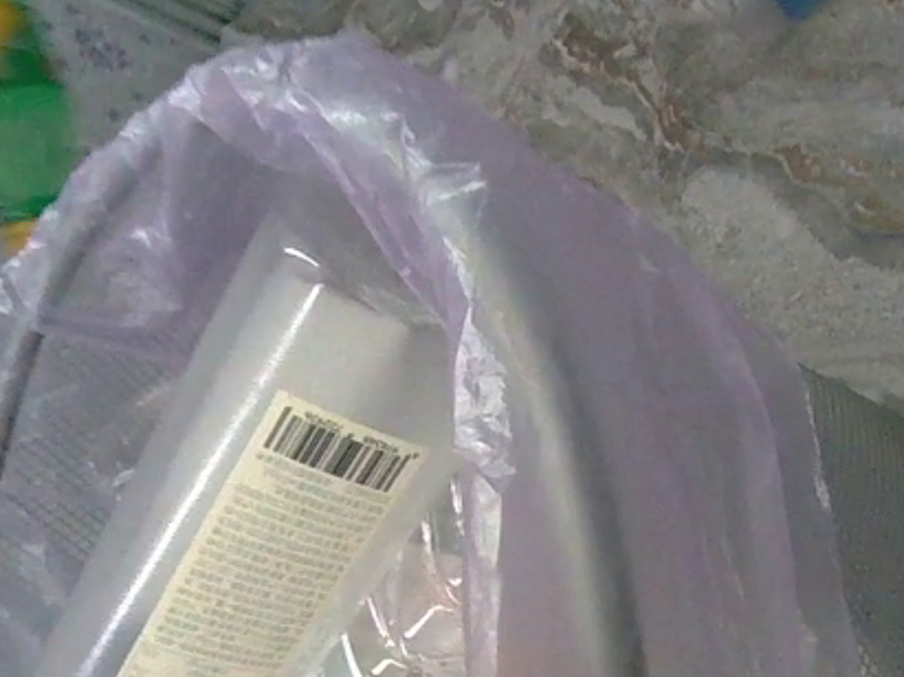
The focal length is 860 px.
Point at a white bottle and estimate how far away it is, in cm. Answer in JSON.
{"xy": [225, 565], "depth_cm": 18.3}
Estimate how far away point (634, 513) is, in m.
0.103
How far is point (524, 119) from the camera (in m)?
0.533
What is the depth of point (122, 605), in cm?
18.7
